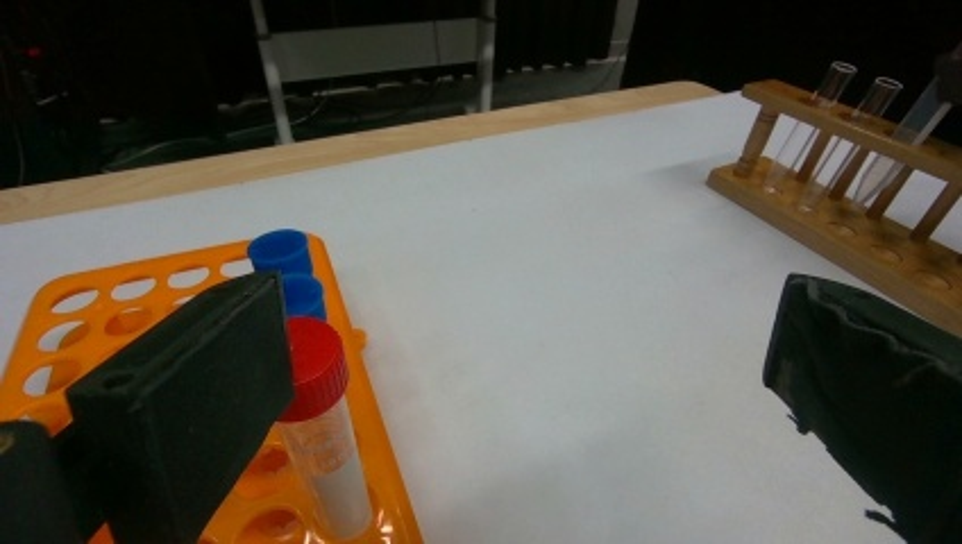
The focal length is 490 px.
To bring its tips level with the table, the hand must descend 12.3cm.
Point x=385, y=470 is 4.7cm above the table.
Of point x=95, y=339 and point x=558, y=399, point x=558, y=399 is lower.
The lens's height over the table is 20.1cm.
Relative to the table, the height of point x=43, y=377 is 4.2cm.
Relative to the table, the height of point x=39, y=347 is 4.6cm.
